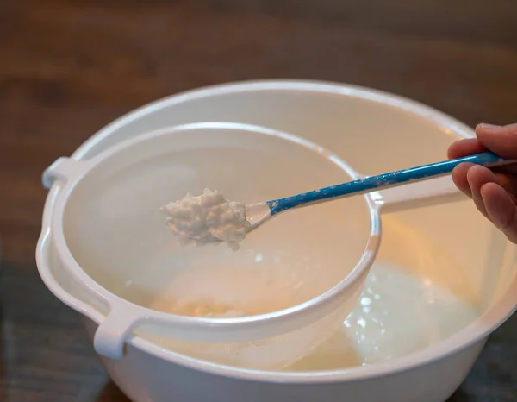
point [372, 246] camera distance = 48.3 centimeters
true distance point [212, 156] to the spoon at [366, 185] = 13.2 centimeters
the white strainer at [210, 278] depth from viewpoint = 56.8 centimeters
point [270, 91] or the spoon at [366, 185] in front = The spoon at [366, 185]
depth at point [458, 299] = 54.9 centimeters
